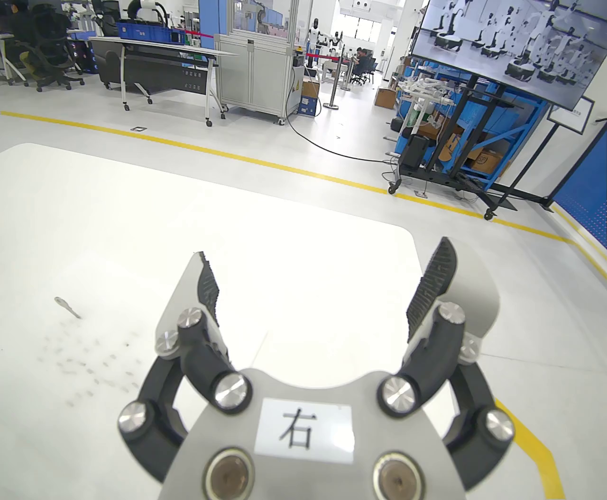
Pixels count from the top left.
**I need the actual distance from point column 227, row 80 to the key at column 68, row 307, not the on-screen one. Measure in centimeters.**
About 346 cm, straight-line.

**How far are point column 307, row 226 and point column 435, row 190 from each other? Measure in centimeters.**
roughly 241 cm

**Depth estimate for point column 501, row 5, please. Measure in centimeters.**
132 cm from the camera.

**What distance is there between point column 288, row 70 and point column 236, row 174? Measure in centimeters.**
Around 177 cm.

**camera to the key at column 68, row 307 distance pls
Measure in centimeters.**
Around 25 cm.

